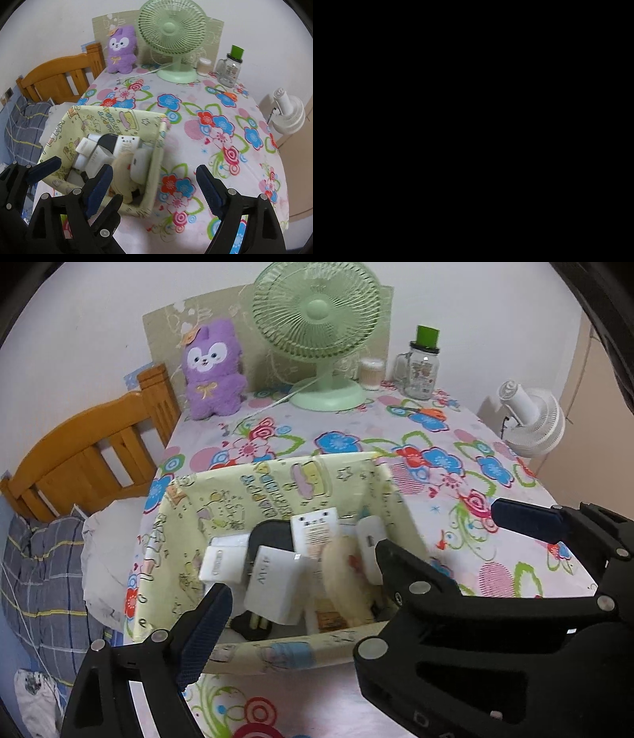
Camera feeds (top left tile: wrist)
how far away is the white mouse located at x=140, y=163 from the camera in this shot
(in cm) Digits only.
16.1
How much larger is the depth of the spot at x=223, y=125 than that of the yellow fabric bin located at x=117, y=118 in cm? Digits only.
10.1
I'd like to know which is nearer the camera: the spot at x=230, y=177 or the spot at x=167, y=230.
spot at x=167, y=230
What is the true 3D distance from the white mouse located at x=140, y=163 to the yellow fabric bin located at x=117, y=118 in cm? Digits only.
9.7
